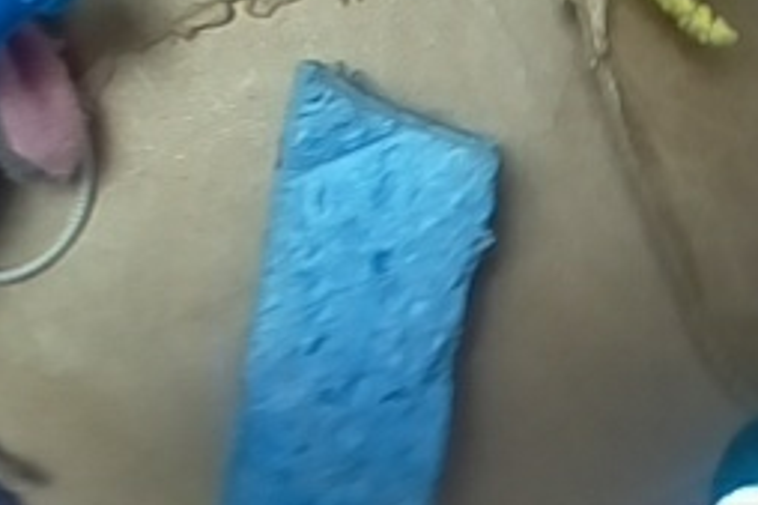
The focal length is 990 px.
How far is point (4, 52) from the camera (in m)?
0.132
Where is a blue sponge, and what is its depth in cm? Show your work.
Location: (386, 195)
Edge pixels: (252, 341), (451, 380)
Size in the image = sqrt((451 - 252)^2 + (380 - 341)^2) = 203 px
Physical size: about 2.5 cm
Depth = focal length * physical size / size in the image = 990 * 2.5 / 203 = 12.2 cm
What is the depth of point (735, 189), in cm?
13.1
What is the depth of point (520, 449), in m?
0.139
